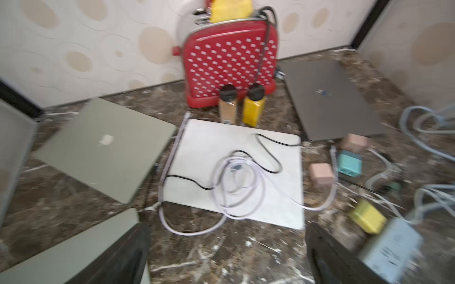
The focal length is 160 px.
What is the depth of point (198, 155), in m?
0.402
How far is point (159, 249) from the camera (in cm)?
31.2
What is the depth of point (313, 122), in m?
0.440
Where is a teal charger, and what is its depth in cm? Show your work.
Pixel: (349, 160)
Opposite edges: (346, 174), (353, 153)
Span in the image = √((353 - 346)² + (174 - 153)²) = 22 px
Physical span ≈ 5.1 cm
Distance from the camera = focal length × physical span / span in the image = 160 × 5.1 / 22 = 37.1 cm
